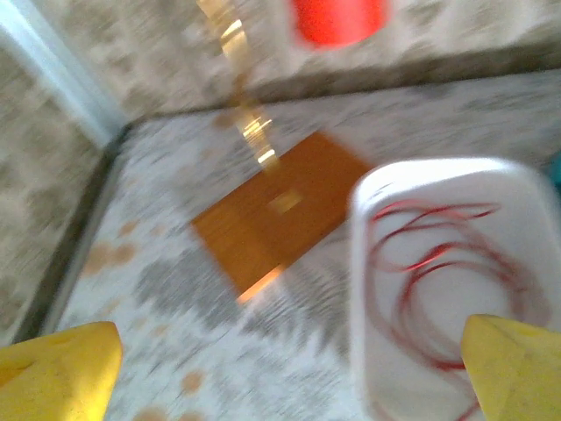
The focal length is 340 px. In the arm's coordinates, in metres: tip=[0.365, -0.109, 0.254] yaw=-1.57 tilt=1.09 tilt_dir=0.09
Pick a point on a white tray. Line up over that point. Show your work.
White tray: pixel (438, 171)
Where the gripper would land: (339, 417)
Gap right in the picture ≈ 0.118 m
Gap up in the picture ≈ 0.193 m
Picture right, in the arm's axes = (cos(yaw), sin(yaw)) = (cos(-1.57), sin(-1.57)) = (0.001, -1.000)
Picture up, in the arm's axes = (-sin(yaw), cos(yaw)) = (1.000, 0.001)
Move = gap right * picture right + gap up * picture up = 0.118 * (0.001, -1.000) + 0.193 * (1.000, 0.001) = (0.193, -0.118) m
Goal = tip + move = (0.365, -0.109) + (0.193, -0.118) = (0.558, -0.227) m
Length of the move = sqrt(0.193^2 + (-0.118)^2) = 0.226 m
Already lined up (within 0.02 m)? 0.226 >= 0.02, so no
